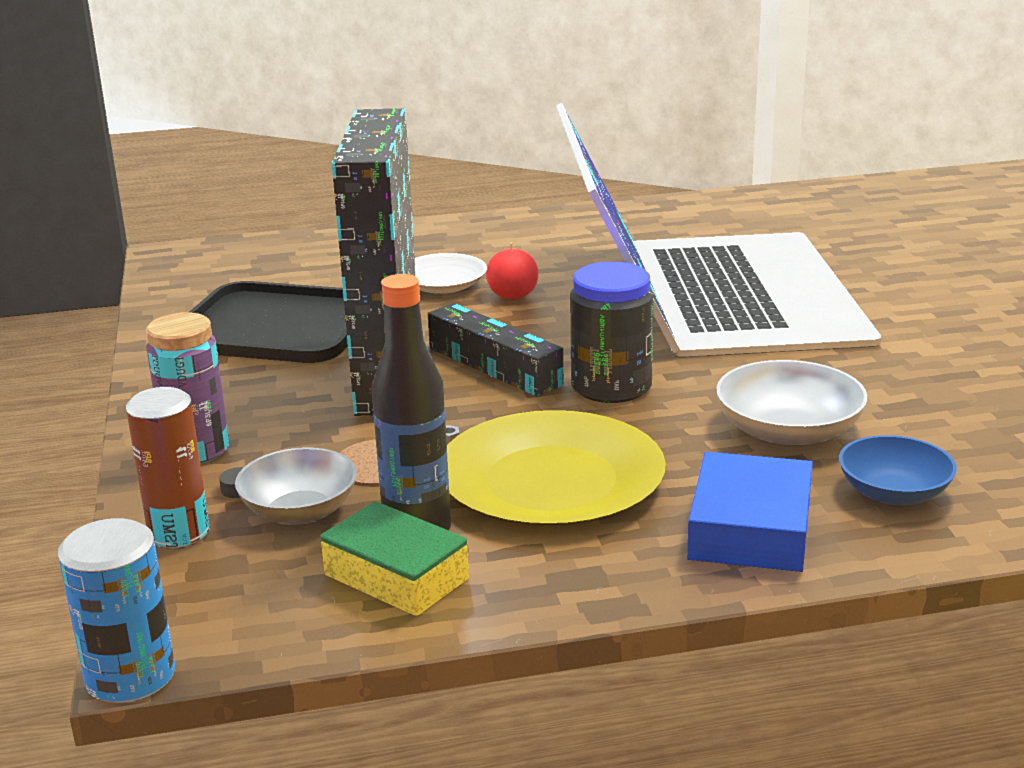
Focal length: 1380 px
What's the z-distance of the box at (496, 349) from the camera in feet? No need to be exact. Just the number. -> 5
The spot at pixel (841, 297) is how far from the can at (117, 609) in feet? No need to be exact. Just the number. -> 3
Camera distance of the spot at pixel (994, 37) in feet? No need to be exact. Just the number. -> 13
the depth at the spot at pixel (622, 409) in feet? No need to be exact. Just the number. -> 5
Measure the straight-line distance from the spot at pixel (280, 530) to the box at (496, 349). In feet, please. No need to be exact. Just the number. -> 1
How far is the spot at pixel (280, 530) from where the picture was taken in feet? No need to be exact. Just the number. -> 4
